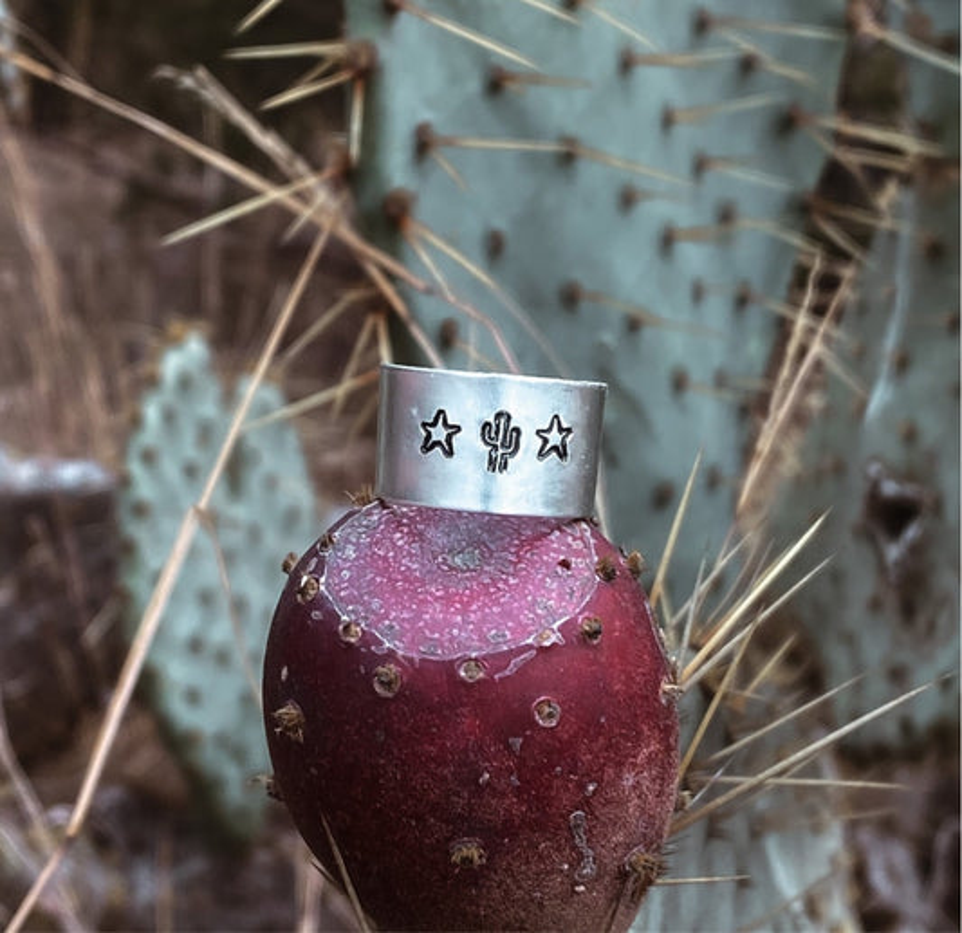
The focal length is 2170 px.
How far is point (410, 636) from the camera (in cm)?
18.8
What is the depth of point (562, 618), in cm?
19.0
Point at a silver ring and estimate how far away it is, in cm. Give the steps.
Location: (488, 441)
Edge pixels: (378, 430), (598, 452)
Span in pixels = sqrt((598 - 378)^2 + (452 - 430)^2) = 221 px
Actual span ≈ 2.0 cm
Depth = focal length * actual span / span in pixels = 2170 * 2.0 / 221 = 19.6 cm
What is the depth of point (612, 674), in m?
0.19
